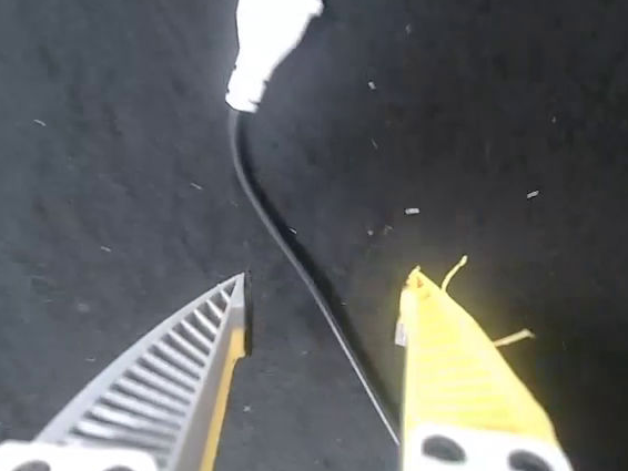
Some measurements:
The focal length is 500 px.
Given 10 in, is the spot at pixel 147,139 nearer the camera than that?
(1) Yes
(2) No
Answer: 1
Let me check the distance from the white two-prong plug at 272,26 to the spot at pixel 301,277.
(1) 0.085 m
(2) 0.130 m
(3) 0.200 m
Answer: 1
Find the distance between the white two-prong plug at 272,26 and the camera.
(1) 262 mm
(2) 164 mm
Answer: 2
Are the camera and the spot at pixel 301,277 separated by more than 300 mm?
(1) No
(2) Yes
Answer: 1
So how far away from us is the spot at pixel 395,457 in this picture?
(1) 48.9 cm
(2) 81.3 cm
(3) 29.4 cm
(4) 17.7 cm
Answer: 4
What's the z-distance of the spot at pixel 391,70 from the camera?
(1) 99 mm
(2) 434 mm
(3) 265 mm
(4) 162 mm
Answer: 4
